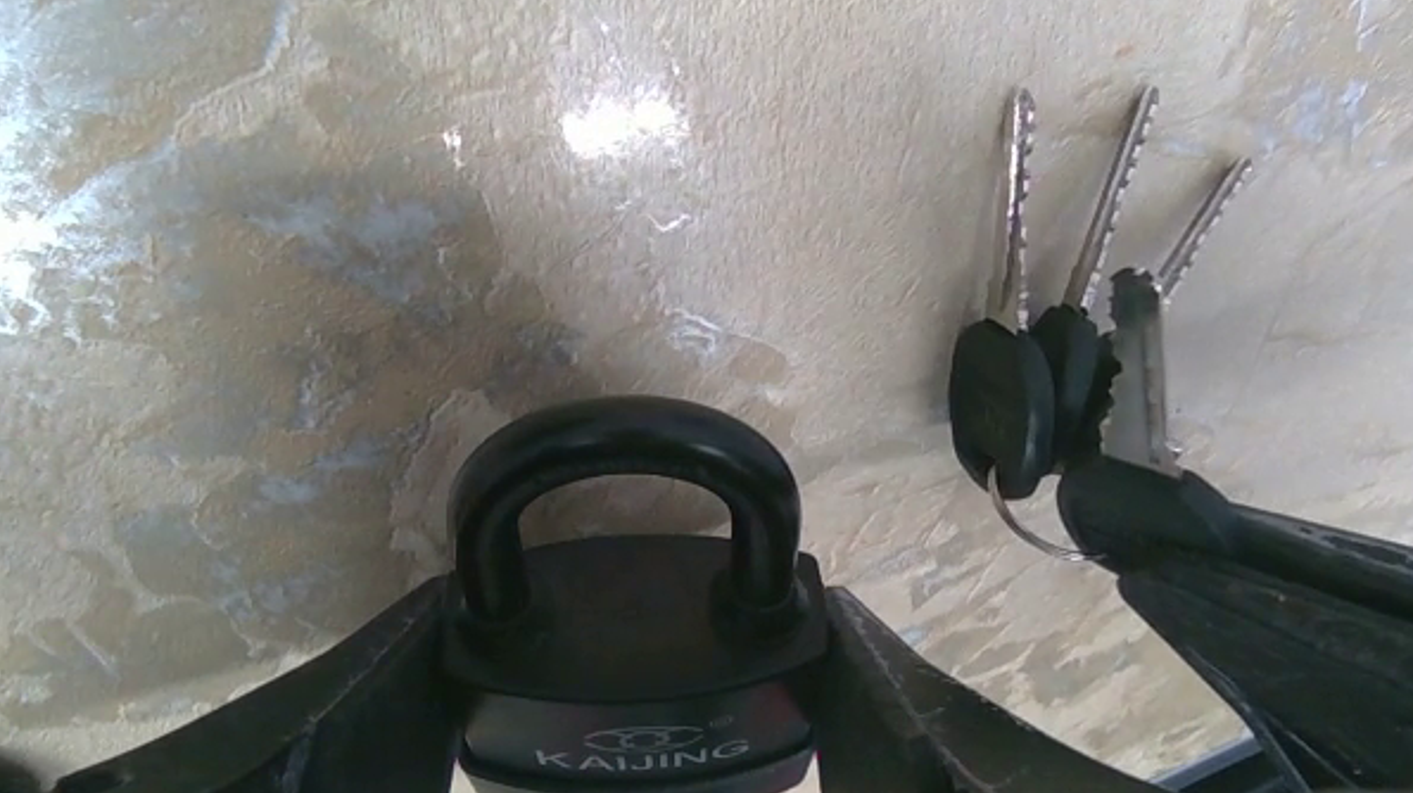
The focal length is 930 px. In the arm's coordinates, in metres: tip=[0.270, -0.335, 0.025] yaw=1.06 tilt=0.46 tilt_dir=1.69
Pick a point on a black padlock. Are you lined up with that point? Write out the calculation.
Black padlock: at (635, 673)
Spot straight below the gripper: (638, 597)
Gap right in the picture ≈ -0.011 m
Gap up in the picture ≈ 0.015 m (measured parallel to the ground, though from here the point appears below the landing spot)
Picture right, in the arm's axes = (cos(yaw), sin(yaw)) = (cos(1.06), sin(1.06)) = (0.489, 0.872)
Picture up, in the arm's axes = (-sin(yaw), cos(yaw)) = (-0.872, 0.489)
Move = gap right × picture right + gap up × picture up = -0.011 × (0.489, 0.872) + 0.015 × (-0.872, 0.489) = (-0.018, -0.002) m
Target = tip + move = (0.270, -0.335) + (-0.018, -0.002) = (0.252, -0.337) m
Distance to move = √((-0.018)² + (-0.002)²) = 0.018 m
Lined up (within 0.02 m)? 0.018 < 0.02, so yes
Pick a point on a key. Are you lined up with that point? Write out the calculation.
Key: at (998, 371)
Spot straight below the gripper: (638, 597)
Gap right in the picture ≈ 0.059 m
Gap up in the picture ≈ 0.031 m
Picture right, in the arm's axes = (cos(yaw), sin(yaw)) = (cos(1.06), sin(1.06)) = (0.489, 0.872)
Picture up, in the arm's axes = (-sin(yaw), cos(yaw)) = (-0.872, 0.489)
Move = gap right × picture right + gap up × picture up = 0.059 × (0.489, 0.872) + 0.031 × (-0.872, 0.489) = (0.002, 0.067) m
Target = tip + move = (0.270, -0.335) + (0.002, 0.067) = (0.272, -0.268) m
Distance to move = √(0.002² + 0.067²) = 0.067 m
Lined up (within 0.02 m)? 0.067 ≥ 0.02, so no
